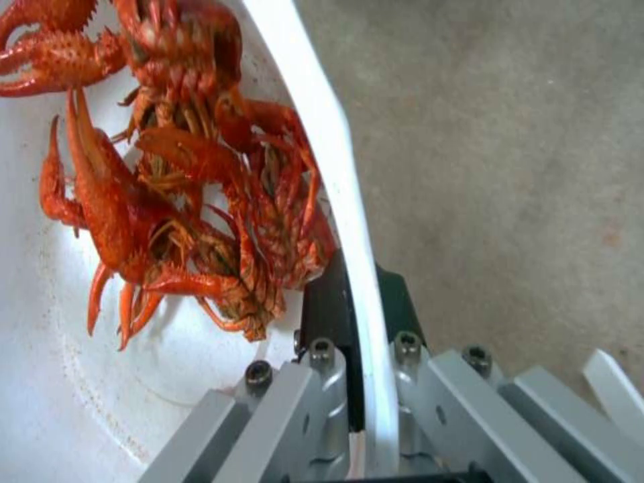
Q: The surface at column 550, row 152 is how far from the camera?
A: 606 mm
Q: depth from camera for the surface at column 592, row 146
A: 590 mm
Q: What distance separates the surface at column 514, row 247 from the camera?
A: 635 mm
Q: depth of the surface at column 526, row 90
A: 605 mm
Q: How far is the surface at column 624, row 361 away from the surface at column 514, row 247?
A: 248 mm
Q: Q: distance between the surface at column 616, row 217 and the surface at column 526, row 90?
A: 235 mm
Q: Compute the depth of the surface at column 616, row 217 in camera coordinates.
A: 592 mm
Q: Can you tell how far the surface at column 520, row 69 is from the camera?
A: 604 mm
